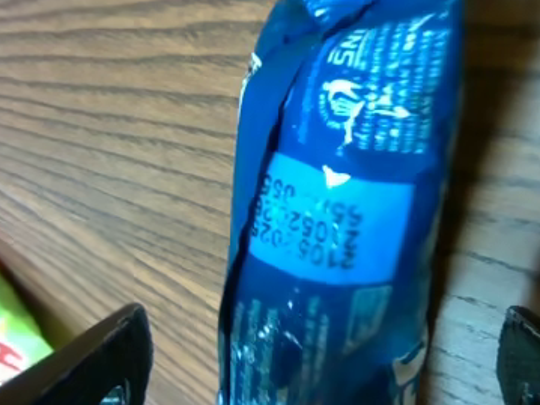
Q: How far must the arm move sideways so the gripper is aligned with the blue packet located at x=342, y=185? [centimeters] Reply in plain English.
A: Best guess: 0.3 cm right.
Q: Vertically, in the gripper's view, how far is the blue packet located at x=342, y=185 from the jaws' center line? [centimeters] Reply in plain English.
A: 3.7 cm up relative to the gripper axis.
